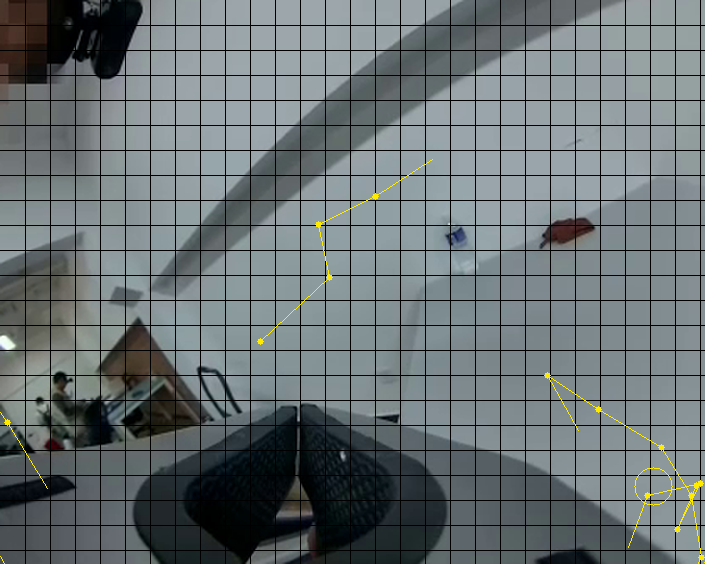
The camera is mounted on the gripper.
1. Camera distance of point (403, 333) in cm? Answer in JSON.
{"estimate_cm": 107.1}
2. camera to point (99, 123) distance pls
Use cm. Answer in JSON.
{"estimate_cm": 82.2}
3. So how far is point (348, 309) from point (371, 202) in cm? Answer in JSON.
{"estimate_cm": 45.6}
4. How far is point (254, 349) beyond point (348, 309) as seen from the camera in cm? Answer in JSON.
{"estimate_cm": 29.8}
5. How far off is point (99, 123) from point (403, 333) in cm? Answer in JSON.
{"estimate_cm": 193.9}
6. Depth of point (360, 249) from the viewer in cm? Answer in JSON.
{"estimate_cm": 95.3}
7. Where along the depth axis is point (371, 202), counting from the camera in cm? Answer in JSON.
{"estimate_cm": 86.8}
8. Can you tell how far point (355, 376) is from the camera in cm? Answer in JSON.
{"estimate_cm": 125.9}
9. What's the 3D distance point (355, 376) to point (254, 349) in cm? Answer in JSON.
{"estimate_cm": 60.7}
